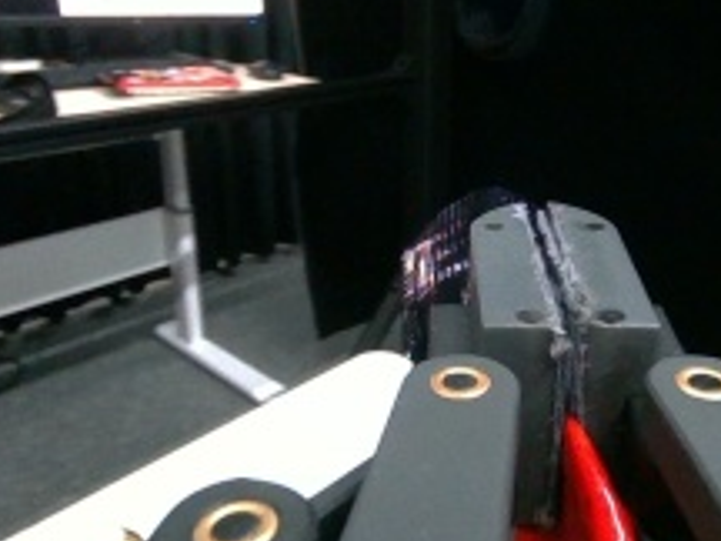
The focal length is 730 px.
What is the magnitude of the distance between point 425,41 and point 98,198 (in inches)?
38.62

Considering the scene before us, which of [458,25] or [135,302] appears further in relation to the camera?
[135,302]

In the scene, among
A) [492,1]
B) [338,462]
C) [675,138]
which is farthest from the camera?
[492,1]

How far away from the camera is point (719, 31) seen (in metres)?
1.126

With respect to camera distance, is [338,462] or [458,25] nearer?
[338,462]

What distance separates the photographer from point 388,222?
1681mm

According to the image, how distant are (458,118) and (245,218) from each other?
1035 mm

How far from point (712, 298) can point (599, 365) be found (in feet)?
4.452

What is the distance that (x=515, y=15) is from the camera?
1.415 meters

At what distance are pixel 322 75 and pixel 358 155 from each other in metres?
0.186

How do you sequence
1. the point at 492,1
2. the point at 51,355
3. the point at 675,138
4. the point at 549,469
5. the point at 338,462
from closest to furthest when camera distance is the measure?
the point at 549,469 → the point at 338,462 → the point at 675,138 → the point at 492,1 → the point at 51,355

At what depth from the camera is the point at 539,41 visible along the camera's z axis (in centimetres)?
139.9

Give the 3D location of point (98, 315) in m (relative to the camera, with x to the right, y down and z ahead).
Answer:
(-0.720, 0.121, 2.181)

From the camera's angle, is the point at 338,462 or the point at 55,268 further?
the point at 55,268

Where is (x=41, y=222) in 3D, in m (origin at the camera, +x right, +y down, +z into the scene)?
(-0.776, -0.125, 1.928)

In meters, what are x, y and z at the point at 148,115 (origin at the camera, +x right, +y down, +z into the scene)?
(-0.324, -0.244, 1.179)

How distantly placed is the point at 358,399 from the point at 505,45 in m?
1.061

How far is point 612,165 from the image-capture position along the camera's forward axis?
1354 millimetres

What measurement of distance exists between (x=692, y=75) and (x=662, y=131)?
0.386 feet

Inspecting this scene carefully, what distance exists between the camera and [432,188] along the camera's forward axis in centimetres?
161.3

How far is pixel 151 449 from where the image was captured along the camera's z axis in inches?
63.97

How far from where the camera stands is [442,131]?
1575 millimetres

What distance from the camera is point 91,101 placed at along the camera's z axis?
1241mm
